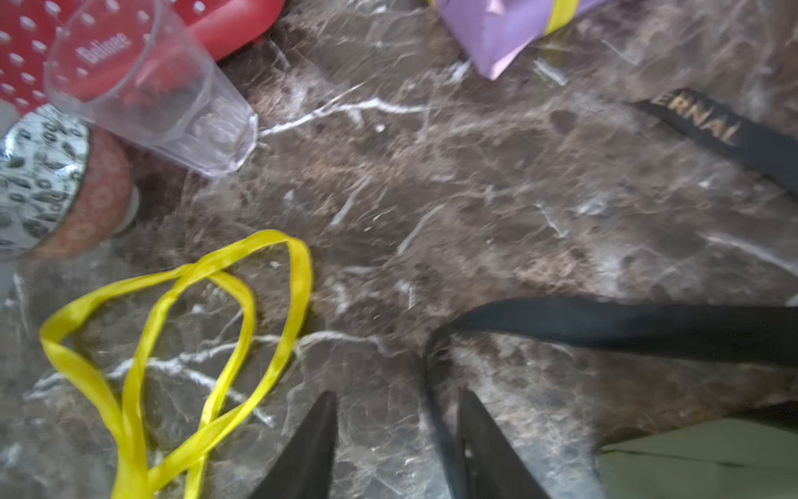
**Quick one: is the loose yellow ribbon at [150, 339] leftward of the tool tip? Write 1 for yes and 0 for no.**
1

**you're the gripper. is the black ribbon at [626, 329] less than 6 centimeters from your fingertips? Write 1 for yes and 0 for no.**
0

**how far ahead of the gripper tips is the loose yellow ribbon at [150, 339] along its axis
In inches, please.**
Roughly 3.7 inches ahead of the tips.

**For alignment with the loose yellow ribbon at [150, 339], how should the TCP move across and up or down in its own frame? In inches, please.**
Move the gripper 7.2 inches to the left and 2.5 inches down.

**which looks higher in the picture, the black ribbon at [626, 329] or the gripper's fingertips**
In the picture, the black ribbon at [626, 329] appears higher than the gripper's fingertips.

